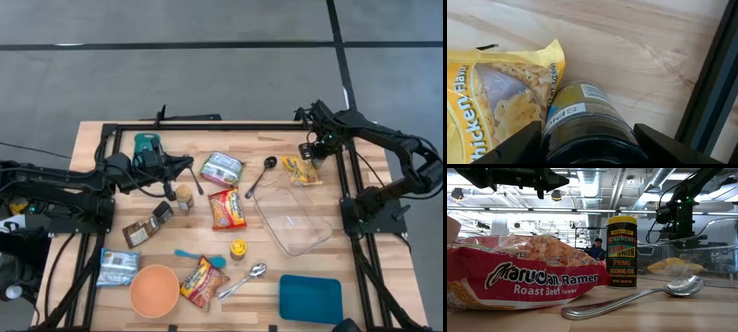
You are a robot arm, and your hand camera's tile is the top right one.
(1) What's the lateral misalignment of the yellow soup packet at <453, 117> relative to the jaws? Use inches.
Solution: left by 3.0 inches
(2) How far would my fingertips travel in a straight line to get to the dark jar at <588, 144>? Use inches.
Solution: about 1.5 inches
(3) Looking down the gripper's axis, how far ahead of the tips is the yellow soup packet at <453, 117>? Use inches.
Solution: about 0.7 inches
